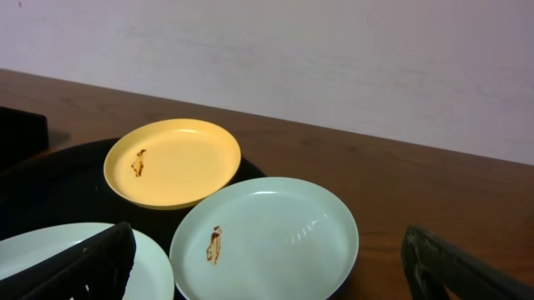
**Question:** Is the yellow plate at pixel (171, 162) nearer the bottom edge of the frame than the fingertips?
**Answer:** no

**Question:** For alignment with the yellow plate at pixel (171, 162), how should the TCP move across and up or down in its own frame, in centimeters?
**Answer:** left by 13.6 cm / down by 10.9 cm

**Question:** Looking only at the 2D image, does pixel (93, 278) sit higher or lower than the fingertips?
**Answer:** lower

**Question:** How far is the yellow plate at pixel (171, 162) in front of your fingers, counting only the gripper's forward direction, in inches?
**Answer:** 10.7 in

